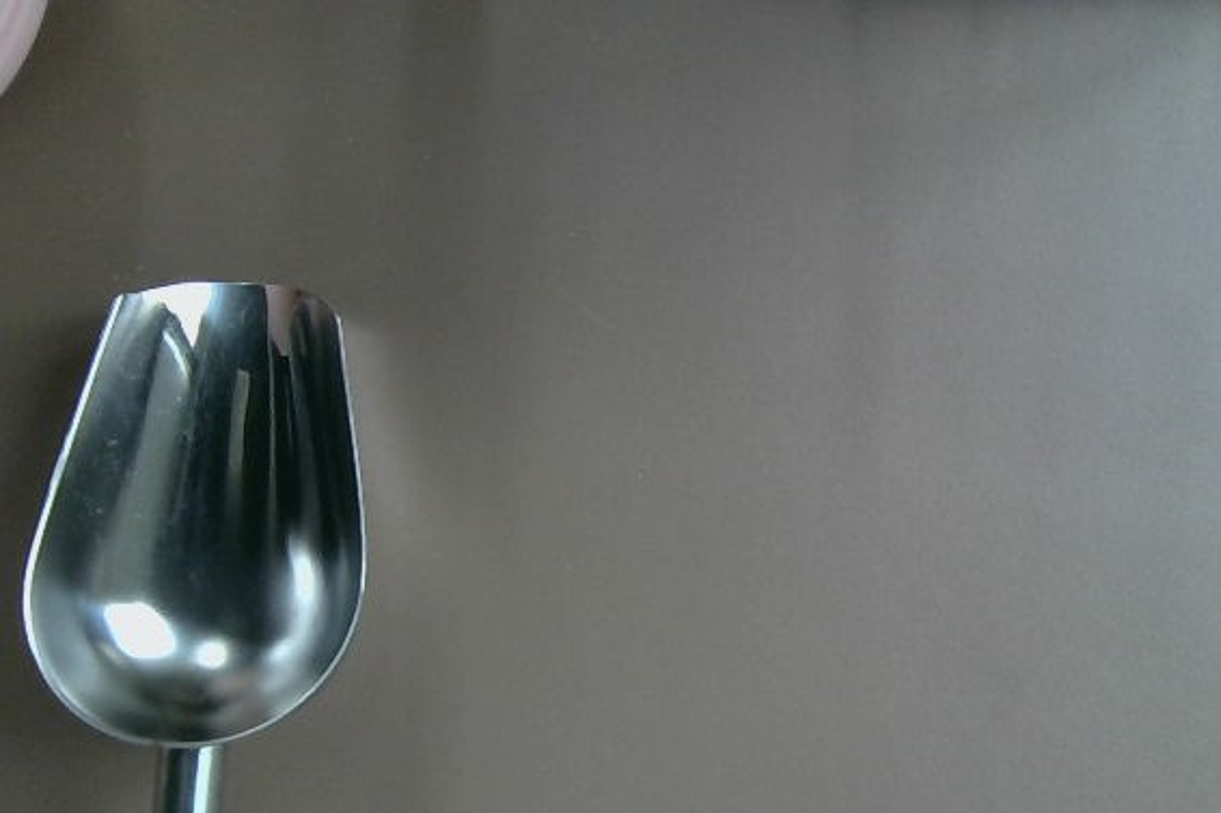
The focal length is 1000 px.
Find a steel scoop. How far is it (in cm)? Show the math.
Position in the image: (195, 581)
Edges: (24, 606), (314, 690)
Span in the image = √((314 − 24)² + (690 − 606)²) = 302 px
Physical span ≈ 8.6 cm
Depth = focal length × physical span / span in the image = 1000 × 8.6 / 302 = 28.5 cm
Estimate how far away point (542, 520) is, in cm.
34.0
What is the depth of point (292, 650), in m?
0.313
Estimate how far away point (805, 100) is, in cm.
34.2
